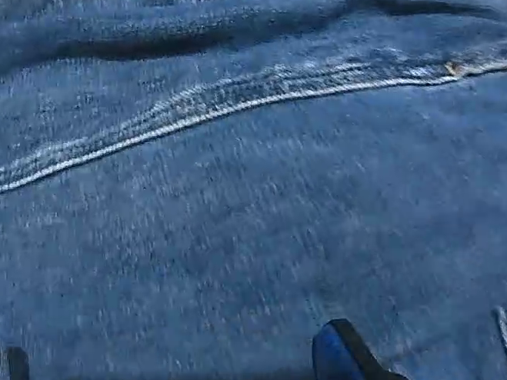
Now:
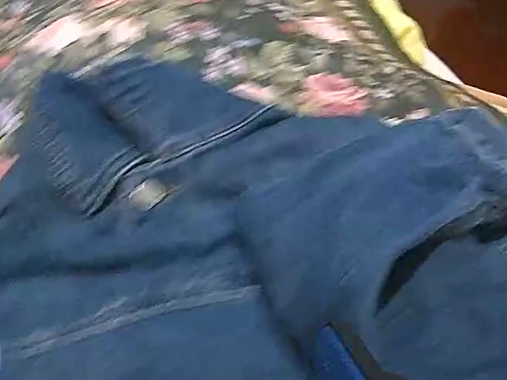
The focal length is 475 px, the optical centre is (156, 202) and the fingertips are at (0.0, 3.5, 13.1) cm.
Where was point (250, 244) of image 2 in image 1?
[385, 20]
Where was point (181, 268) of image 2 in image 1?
[282, 48]
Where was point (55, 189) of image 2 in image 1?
out of view
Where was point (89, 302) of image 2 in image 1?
[135, 98]
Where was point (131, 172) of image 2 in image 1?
out of view
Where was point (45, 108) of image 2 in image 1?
out of view
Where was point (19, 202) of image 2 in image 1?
out of view
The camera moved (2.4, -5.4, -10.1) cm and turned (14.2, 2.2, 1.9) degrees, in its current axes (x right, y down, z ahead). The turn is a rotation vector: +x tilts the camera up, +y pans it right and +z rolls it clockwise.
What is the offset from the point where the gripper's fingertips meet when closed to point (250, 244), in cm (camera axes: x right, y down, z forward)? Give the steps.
In image 1: (385, 20)
Lens distortion: too large to triangulate
Depth by eye ~ 27.3 cm
Right of the camera = (x - centre x) * depth / focal length = (250 - 156) * 27.3 / 475 = 5.4 cm
Down from the camera = (y - centre y) * depth / focal length = (244 - 202) * 27.3 / 475 = 2.4 cm
Offset = (right, down, depth) - fingertips = (5.4, 2.4, 27.3) - (0.0, 3.5, 13.1) = (5.4, -1.1, 14.2) cm
Between the fingers? no
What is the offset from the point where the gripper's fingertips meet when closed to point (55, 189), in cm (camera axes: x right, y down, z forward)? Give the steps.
In image 1: out of view, so can't triangulate
Depth by eye ~ 30.3 cm
Right of the camera ~ -6.6 cm
Down from the camera ~ -0.9 cm
Offset = (right, down, depth) - fingertips = (-6.6, -0.9, 30.3) - (0.0, 3.5, 13.1) = (-6.6, -4.4, 17.2) cm
Between the fingers? no
